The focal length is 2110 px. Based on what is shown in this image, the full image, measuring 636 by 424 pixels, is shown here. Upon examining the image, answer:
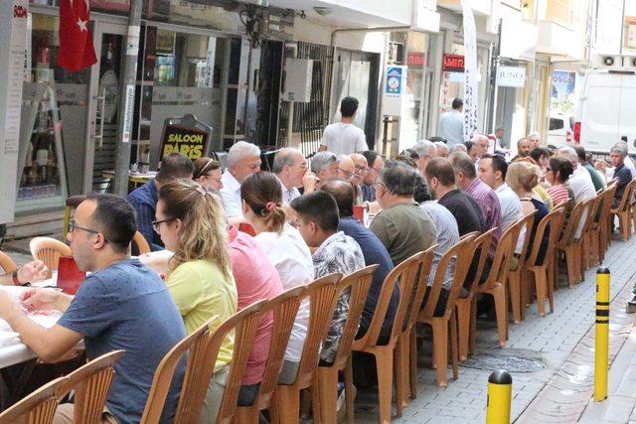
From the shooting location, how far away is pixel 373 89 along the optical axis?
39676 mm

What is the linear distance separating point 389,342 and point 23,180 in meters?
9.79

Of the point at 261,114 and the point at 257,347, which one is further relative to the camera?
the point at 261,114

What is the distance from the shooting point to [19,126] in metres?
19.8

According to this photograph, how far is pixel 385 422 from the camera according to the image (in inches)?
496

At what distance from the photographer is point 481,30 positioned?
168 ft

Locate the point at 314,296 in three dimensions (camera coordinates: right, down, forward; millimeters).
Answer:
(-17, 417, 10404)

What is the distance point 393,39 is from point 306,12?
9845 millimetres

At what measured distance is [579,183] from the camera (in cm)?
2500

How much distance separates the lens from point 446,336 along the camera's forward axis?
1469 cm

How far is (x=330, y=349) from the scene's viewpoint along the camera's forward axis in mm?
11596

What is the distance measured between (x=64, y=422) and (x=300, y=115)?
26009 millimetres

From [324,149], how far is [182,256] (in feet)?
48.6

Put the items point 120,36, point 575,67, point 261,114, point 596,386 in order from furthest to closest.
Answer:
point 575,67
point 261,114
point 120,36
point 596,386

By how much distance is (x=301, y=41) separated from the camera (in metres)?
33.0

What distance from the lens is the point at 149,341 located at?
332 inches

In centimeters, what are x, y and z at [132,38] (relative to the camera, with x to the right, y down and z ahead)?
(-168, -157, 1907)

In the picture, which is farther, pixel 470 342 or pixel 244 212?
pixel 470 342

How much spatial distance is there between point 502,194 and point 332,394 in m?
8.38

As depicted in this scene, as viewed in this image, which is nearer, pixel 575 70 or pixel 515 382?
pixel 515 382

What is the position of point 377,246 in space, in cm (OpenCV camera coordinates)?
(37, 22, 1306)

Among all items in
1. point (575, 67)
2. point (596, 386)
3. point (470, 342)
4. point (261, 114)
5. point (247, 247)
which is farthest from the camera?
point (575, 67)

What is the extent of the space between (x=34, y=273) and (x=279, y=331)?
1615 mm
